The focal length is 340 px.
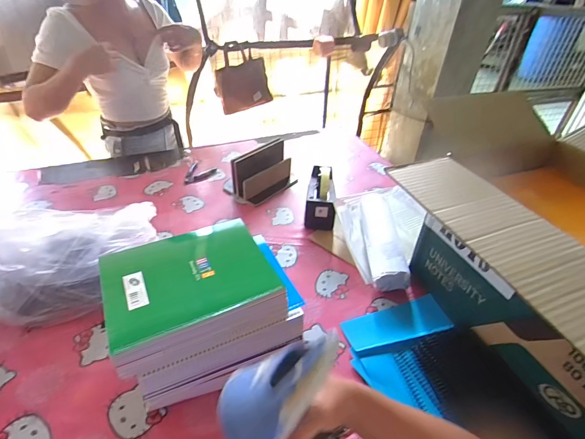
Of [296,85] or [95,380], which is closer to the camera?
[95,380]

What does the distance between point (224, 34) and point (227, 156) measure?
0.820 m

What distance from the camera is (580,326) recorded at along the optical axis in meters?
0.331

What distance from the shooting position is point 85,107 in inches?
59.31

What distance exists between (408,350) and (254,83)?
1.518 metres

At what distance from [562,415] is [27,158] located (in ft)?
6.542

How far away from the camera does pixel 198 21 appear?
5.375ft

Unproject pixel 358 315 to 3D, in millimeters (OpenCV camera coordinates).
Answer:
(135, 195, 689)

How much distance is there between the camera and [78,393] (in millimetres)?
547

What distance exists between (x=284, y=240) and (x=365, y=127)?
1785mm

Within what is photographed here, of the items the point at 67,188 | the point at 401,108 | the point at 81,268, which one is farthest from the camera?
the point at 401,108

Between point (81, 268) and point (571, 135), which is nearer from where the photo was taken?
point (81, 268)

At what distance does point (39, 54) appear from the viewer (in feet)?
3.167

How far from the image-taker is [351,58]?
2023mm

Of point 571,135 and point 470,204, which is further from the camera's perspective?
point 571,135

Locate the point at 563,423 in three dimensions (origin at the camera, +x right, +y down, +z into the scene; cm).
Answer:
(39.3, 29.6, 49.2)

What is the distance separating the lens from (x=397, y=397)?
0.559 meters

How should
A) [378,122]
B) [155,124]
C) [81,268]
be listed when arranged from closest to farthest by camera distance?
[81,268], [155,124], [378,122]

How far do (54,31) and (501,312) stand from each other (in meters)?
1.291

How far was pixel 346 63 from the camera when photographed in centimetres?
200.4

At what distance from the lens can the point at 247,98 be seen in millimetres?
1734

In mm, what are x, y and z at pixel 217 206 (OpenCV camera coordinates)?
(-214, -37, 974)

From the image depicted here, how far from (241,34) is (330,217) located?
4.113ft
